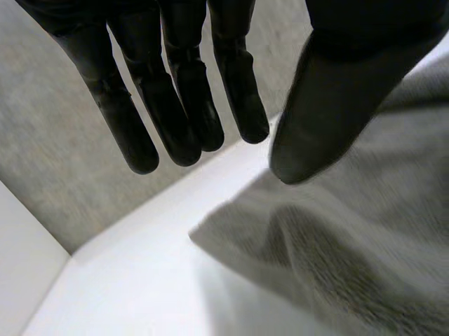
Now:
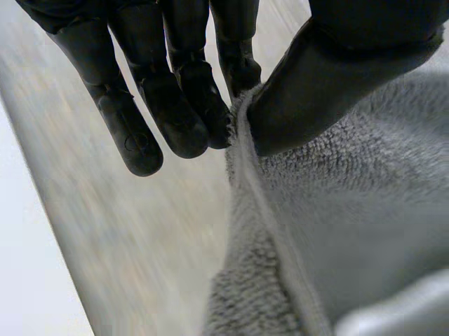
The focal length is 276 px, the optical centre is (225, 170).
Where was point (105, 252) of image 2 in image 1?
[14, 144]
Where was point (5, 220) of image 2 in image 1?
out of view
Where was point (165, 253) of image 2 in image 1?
[68, 138]
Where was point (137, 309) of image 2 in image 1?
[55, 184]
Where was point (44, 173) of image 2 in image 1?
out of view
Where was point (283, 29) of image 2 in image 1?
out of view
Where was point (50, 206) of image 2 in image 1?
out of view
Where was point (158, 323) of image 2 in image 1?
[75, 191]
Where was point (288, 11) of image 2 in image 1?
out of view
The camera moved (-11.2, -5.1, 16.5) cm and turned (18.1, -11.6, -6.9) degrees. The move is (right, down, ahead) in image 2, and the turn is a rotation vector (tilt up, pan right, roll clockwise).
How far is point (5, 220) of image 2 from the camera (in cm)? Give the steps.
Same point in image 1: out of view, so can't triangulate
Depth by eye: about 39.2 cm
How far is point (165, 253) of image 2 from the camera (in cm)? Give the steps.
Same point in image 1: (68, 138)
Lens distortion: small
Corrected for the turn = (68, 138) rotated by (-18.1, 11.6, 6.9) degrees = (134, 211)
Disparity in y = 211 - 253 = -42 px
Pixels from centre = 211 - 170 = 41 px
Depth = (focal length * move down - pixels from centre * move ahead) / disparity = (276 * (-5.1) - 41 * 16.5) / (-42) = (-1407.6 - 676.5) / (-42) = -2084.1 / (-42) = 49.6 cm
